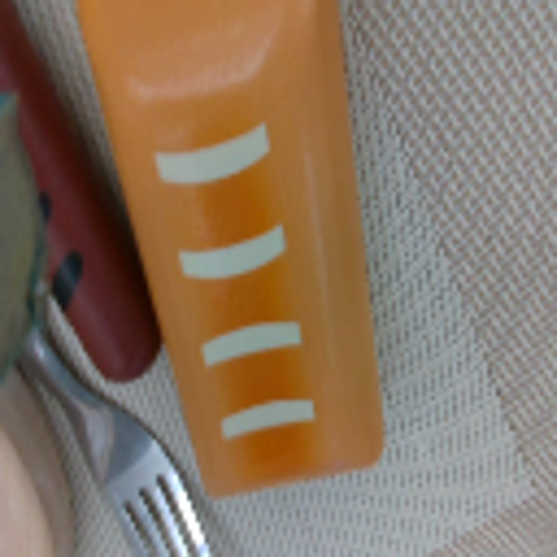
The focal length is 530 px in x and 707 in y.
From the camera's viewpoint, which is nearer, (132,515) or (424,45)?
(424,45)

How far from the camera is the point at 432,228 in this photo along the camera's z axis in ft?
0.409

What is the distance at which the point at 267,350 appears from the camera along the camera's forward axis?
109 millimetres

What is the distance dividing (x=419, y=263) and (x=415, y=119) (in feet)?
0.087

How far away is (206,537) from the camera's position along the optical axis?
160 millimetres

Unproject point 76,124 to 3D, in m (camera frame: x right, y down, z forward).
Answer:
(-0.047, -0.028, 0.124)

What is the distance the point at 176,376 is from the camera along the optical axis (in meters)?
0.118

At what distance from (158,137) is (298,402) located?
0.050 metres

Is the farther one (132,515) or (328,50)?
(132,515)

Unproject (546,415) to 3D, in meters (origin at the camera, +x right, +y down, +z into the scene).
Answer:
(0.071, 0.026, 0.141)

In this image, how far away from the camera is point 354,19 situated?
0.110 m

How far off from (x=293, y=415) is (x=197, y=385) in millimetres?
21

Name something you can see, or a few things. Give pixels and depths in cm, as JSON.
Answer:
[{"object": "dark brown sausage", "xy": [97, 293], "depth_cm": 11.8}, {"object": "ridged yellow-orange bread block", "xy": [250, 241], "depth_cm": 10.1}]

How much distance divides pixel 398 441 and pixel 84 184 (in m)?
0.095

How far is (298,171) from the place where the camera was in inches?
3.84

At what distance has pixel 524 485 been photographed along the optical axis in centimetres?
15.0

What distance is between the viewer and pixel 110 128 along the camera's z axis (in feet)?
0.327

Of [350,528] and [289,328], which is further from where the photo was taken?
[350,528]
